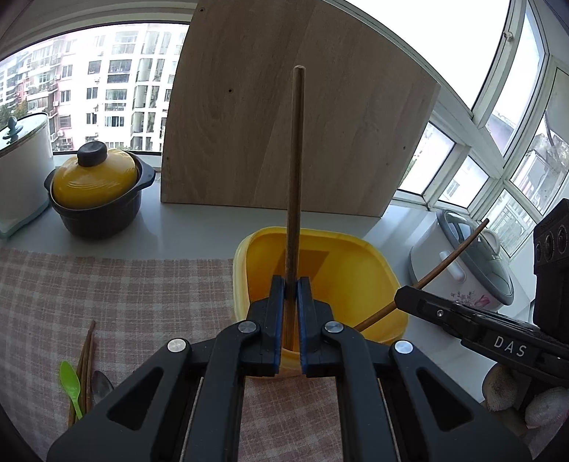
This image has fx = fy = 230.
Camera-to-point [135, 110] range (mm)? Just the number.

336

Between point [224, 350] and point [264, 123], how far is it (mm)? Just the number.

345

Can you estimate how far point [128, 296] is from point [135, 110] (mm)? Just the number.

360

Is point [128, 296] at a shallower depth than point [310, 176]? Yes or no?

Yes.

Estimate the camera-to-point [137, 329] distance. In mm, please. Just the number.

200

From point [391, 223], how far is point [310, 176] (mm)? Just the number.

322

